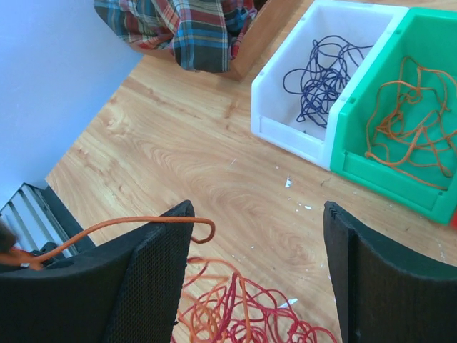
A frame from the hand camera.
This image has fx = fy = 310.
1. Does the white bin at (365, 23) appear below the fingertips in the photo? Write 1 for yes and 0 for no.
0.
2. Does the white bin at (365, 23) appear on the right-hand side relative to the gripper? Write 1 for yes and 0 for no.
1
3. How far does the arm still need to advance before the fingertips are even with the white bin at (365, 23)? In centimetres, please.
Roughly 27.6 cm.
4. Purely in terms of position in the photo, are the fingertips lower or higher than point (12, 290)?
Higher.
